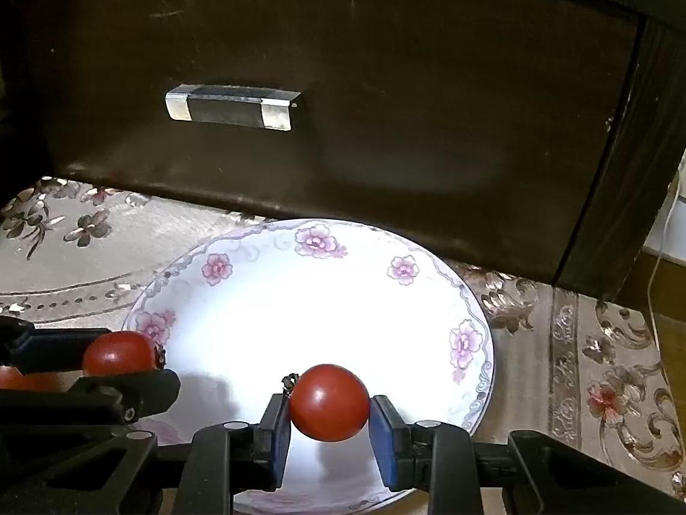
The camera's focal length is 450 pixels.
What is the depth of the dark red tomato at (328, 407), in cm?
14.8
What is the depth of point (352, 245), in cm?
26.4
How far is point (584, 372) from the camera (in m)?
0.23
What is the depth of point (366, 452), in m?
0.19
